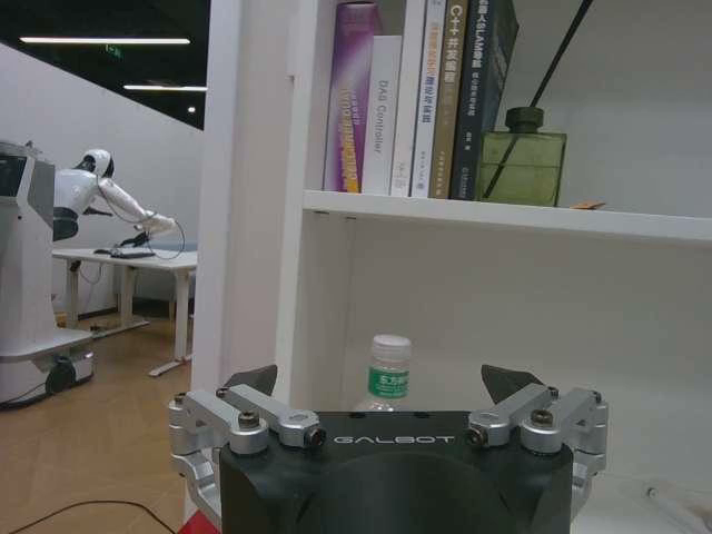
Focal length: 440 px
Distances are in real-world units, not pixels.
Judging from the image, how far is the spot at <152, 31> from the spot at <473, 334>?
672 cm
From this vantage point, how far off is the spot at <87, 49>?
610 cm
Need depth of the spot at <364, 207> from the camera.
41 cm
What is the distance between the spot at <47, 299> and the spot at <689, 375>, measured point to point?
269 cm
Find the depth of the spot at <152, 31>.
575 cm
